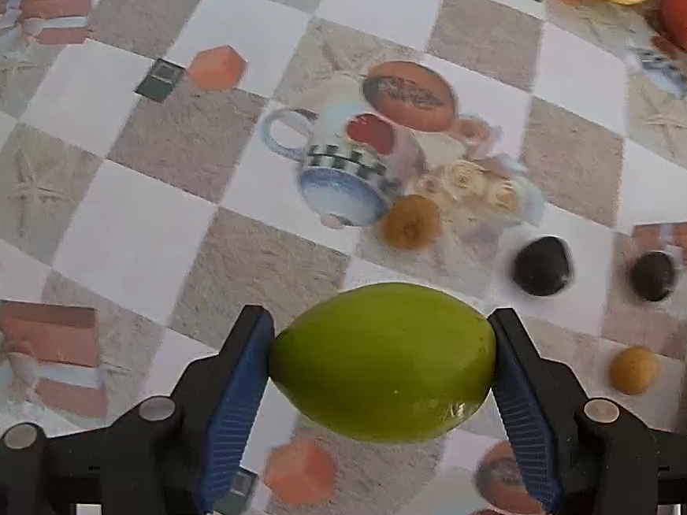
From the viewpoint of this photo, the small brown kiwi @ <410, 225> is 0.210 meters away.
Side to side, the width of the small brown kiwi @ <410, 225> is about 0.026 meters.
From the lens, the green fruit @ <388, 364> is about 0.091 meters away.
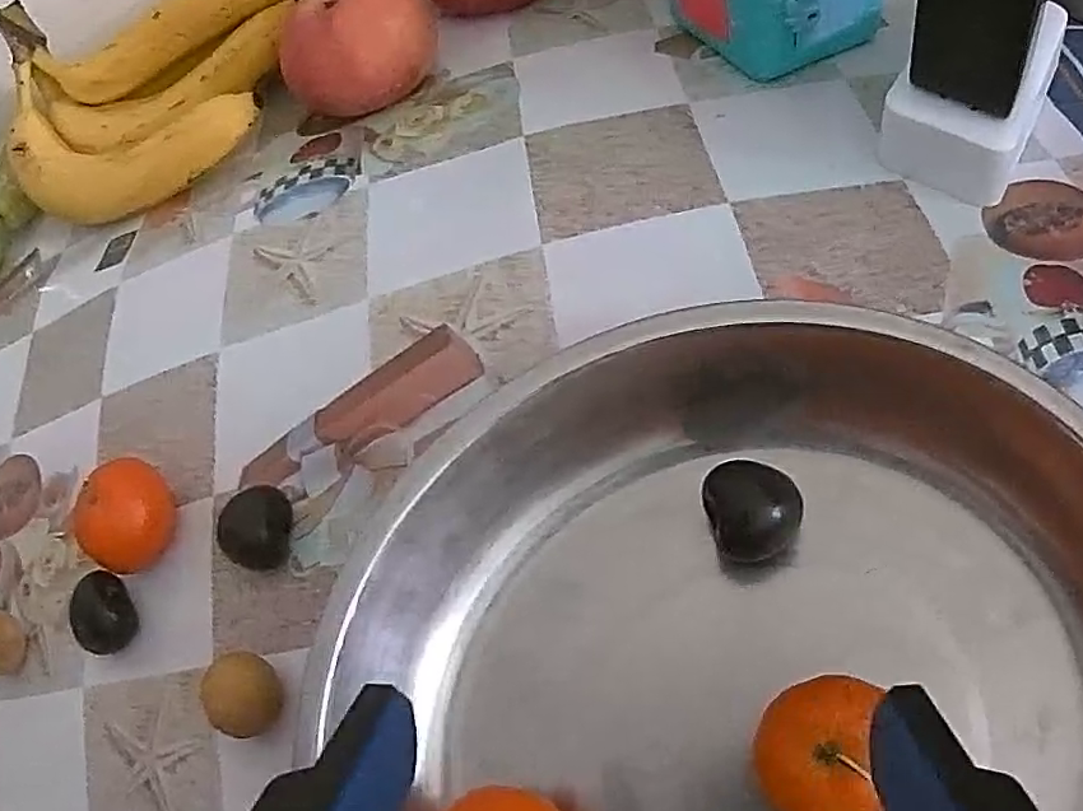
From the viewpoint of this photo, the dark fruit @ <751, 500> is 0.199 meters away.
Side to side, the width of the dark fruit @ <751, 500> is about 0.025 meters.
